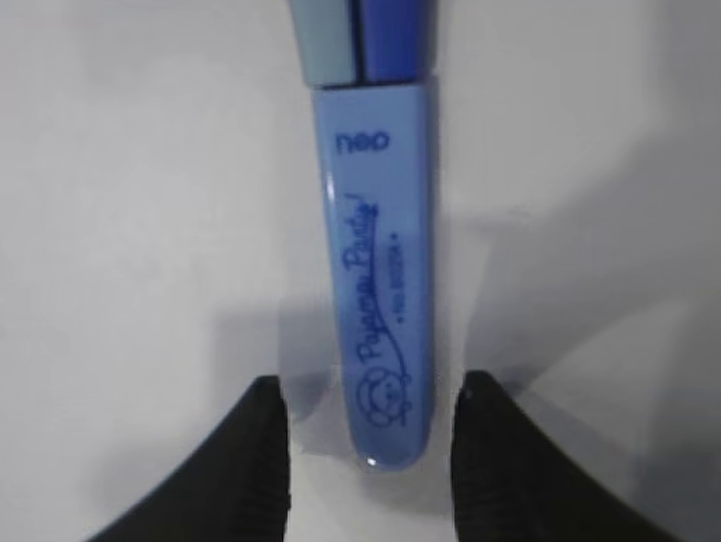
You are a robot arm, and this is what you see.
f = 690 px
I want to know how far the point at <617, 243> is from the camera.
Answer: Looks like 11.6 centimetres.
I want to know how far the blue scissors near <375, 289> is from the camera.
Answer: Looks like 11.8 centimetres.
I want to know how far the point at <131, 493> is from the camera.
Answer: Looks like 13.8 centimetres.
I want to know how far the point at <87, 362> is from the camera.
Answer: Looks like 13.2 centimetres.
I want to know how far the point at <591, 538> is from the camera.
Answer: Looks like 7.1 centimetres.
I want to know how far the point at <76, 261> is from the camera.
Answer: Looks like 12.7 centimetres.
